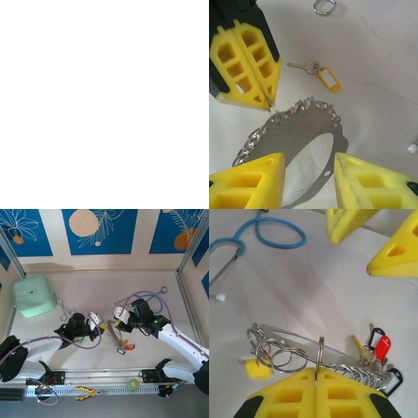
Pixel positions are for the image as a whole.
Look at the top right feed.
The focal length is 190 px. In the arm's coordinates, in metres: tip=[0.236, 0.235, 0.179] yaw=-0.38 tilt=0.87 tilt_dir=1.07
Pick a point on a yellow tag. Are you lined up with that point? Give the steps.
Yellow tag: pixel (322, 74)
Going straight down, the gripper lands at: (291, 168)
Offset right in the image ≈ 0.045 m
Offset up in the image ≈ 0.143 m
Image right, in the arm's axes = (cos(yaw), sin(yaw)) = (cos(-0.38), sin(-0.38)) = (0.929, -0.371)
Image up, in the arm's axes = (-sin(yaw), cos(yaw)) = (0.371, 0.929)
Move = offset right × image right + offset up × image up = 0.045 × (0.929, -0.371) + 0.143 × (0.371, 0.929) = (0.095, 0.116) m
Target = tip + move = (0.236, 0.235) + (0.095, 0.116) = (0.331, 0.351) m
Length of the move = √(0.095² + 0.116²) = 0.150 m
Lined up (within 0.02 m)? 0.150 ≥ 0.02, so no
